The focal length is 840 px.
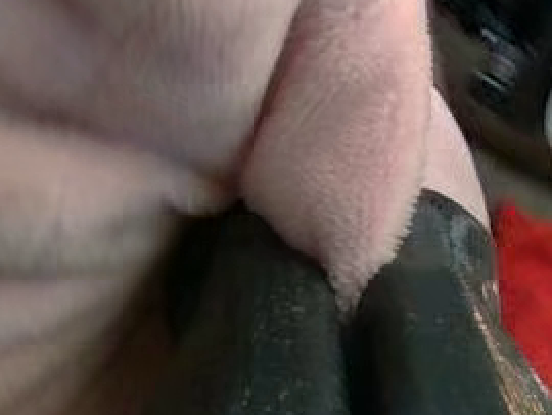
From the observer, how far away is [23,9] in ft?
0.194

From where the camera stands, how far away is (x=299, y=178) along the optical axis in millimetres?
70

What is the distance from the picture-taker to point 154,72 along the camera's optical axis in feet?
0.209

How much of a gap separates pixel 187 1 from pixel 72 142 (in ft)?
0.048

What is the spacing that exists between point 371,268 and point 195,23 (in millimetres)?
25

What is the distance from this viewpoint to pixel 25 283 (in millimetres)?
66

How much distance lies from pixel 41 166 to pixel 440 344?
3.3 centimetres

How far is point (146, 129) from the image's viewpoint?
6.8 centimetres

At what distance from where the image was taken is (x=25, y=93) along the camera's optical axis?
62mm

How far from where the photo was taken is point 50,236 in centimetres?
6.4

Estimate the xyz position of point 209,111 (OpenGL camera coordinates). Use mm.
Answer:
(-6, 8, -68)

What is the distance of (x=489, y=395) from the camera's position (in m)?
0.061

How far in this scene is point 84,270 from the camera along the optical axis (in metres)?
0.069

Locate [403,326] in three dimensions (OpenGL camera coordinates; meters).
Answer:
(0.010, -0.009, -0.064)

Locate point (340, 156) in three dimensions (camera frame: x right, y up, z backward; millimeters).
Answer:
(5, 4, -69)
